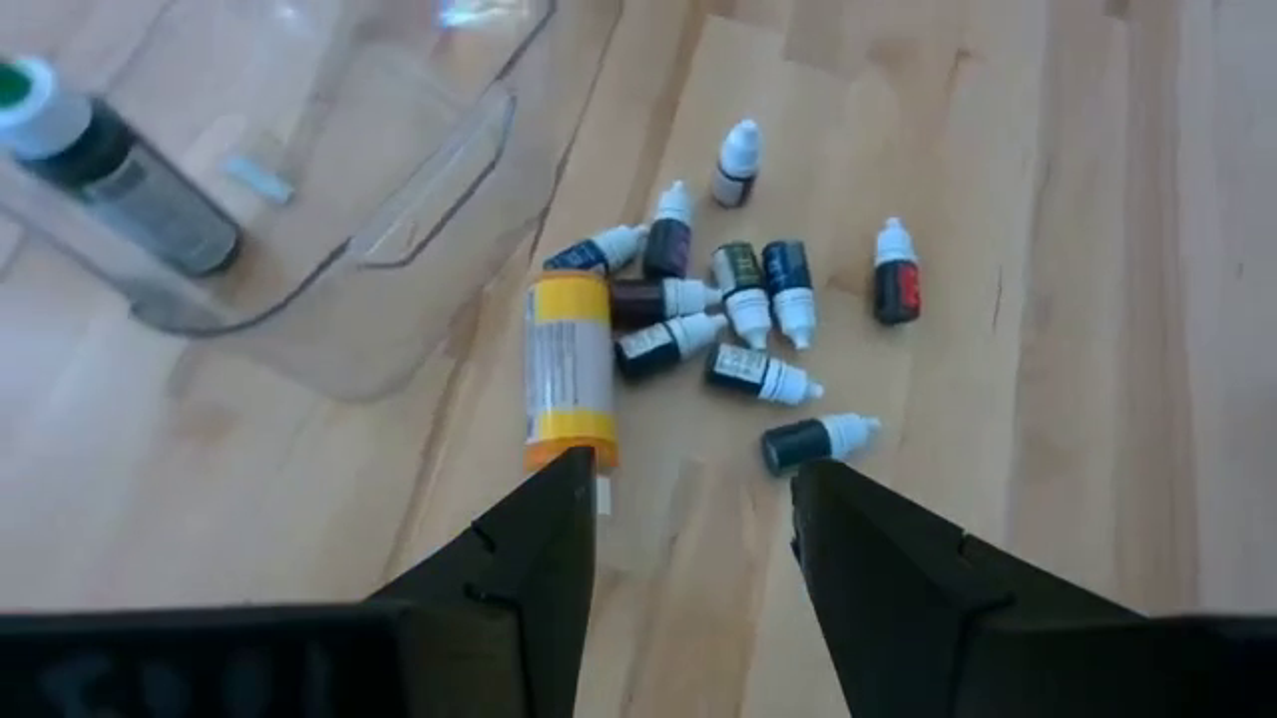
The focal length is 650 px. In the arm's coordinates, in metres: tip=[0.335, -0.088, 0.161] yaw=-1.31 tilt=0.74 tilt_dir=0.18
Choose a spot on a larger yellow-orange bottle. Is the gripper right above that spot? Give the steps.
Larger yellow-orange bottle: at (567, 369)
Spot straight below the gripper: (640, 565)
Gap right in the image ≈ -0.030 m
Gap up in the image ≈ 0.067 m
Image right, in the arm's axes = (cos(yaw), sin(yaw)) = (cos(-1.31), sin(-1.31)) = (0.258, -0.966)
Image up, in the arm's axes = (-sin(yaw), cos(yaw)) = (0.966, 0.258)
Move = gap right × image right + gap up × image up = -0.030 × (0.258, -0.966) + 0.067 × (0.966, 0.258) = (0.057, 0.046) m
Target = tip + move = (0.335, -0.088) + (0.057, 0.046) = (0.392, -0.042) m
Length of the move = √(0.057² + 0.046²) = 0.073 m
Lined up (within 0.02 m)? 0.073 ≥ 0.02, so no
